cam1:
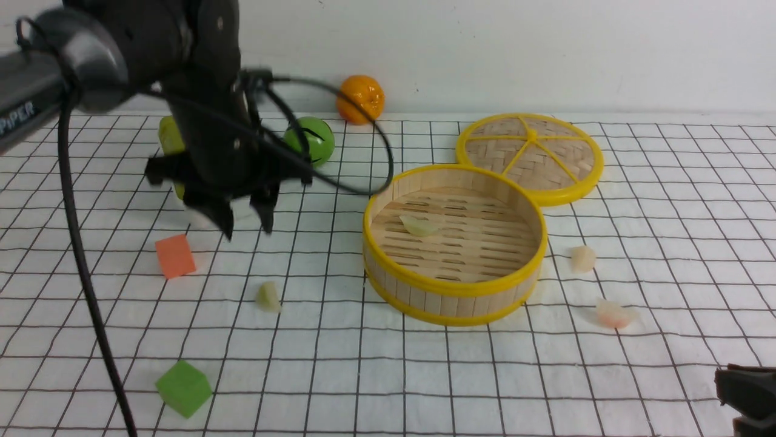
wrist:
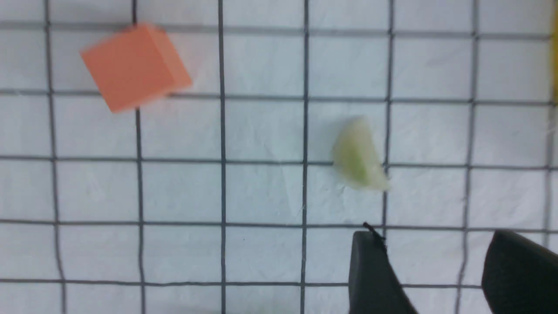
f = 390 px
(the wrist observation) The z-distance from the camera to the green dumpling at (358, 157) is twenty-three centimetres.
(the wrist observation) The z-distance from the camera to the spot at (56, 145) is twenty-three centimetres.
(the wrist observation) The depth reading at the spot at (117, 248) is twenty-three centimetres.
